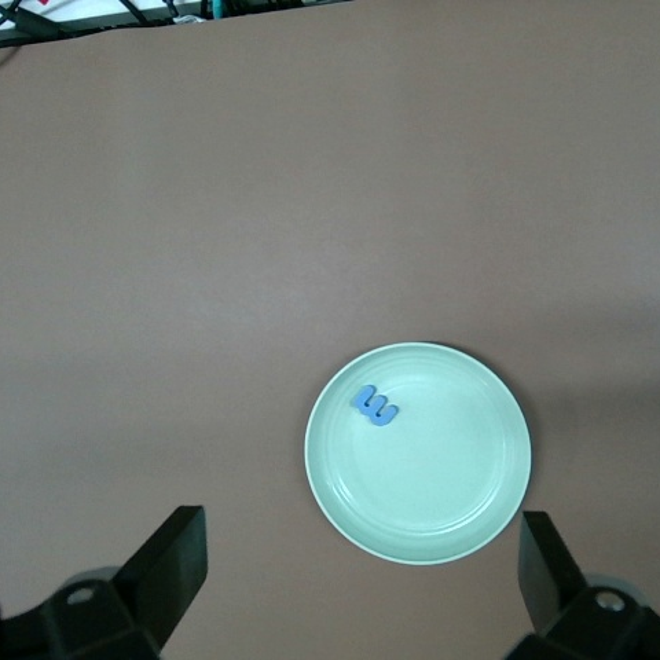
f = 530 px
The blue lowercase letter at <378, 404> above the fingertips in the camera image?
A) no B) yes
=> B
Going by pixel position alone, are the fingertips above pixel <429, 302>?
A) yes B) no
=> B
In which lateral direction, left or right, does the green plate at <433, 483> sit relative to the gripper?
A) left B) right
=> B
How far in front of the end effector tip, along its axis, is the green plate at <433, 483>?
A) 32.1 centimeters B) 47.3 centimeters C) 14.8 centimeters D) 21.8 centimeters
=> A
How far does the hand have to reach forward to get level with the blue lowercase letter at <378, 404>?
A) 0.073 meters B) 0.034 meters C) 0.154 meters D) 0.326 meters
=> D
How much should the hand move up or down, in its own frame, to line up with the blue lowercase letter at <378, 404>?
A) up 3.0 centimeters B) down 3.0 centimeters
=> B
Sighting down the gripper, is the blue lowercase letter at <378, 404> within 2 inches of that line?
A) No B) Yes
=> B
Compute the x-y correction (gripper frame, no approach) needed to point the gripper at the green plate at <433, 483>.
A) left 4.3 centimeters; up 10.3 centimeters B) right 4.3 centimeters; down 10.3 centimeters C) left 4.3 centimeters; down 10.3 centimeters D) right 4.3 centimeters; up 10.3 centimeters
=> B
